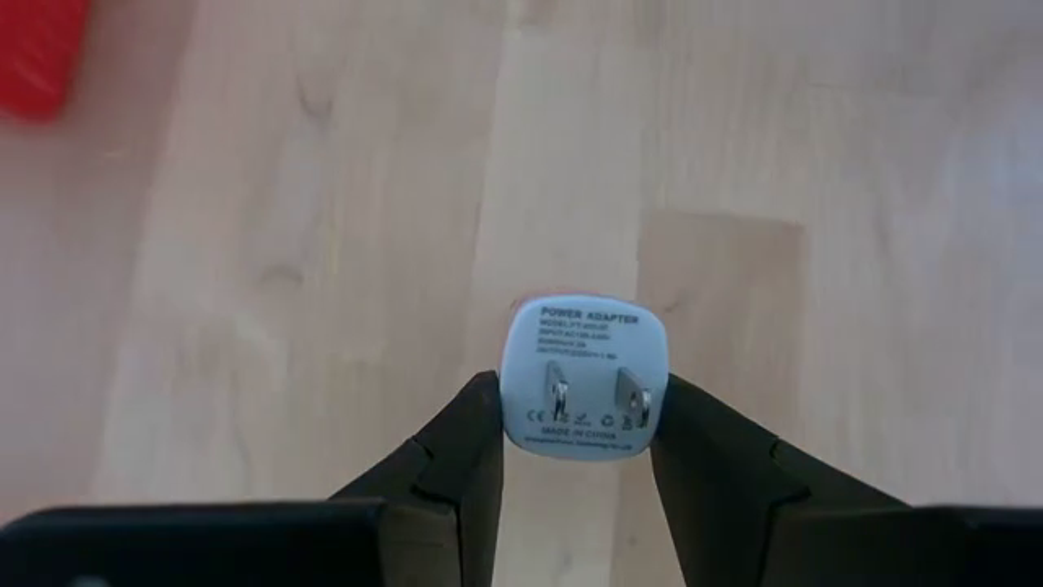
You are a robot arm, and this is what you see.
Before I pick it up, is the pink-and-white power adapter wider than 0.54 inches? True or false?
true

